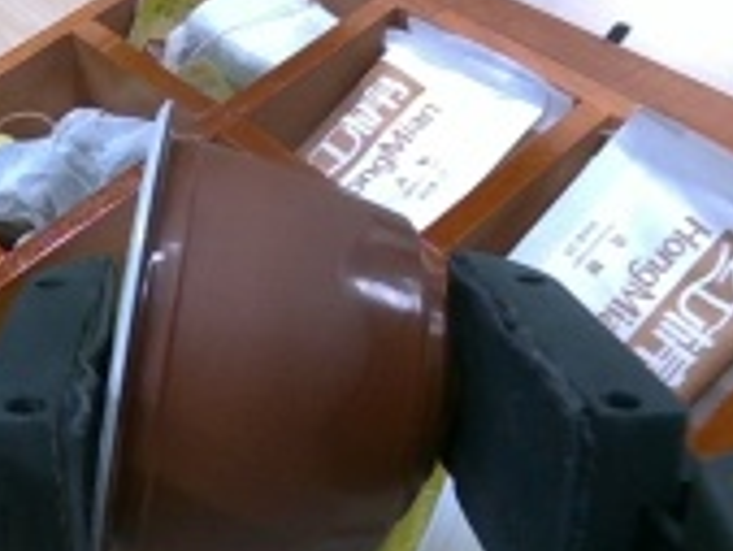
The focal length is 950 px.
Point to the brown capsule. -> (279, 375)
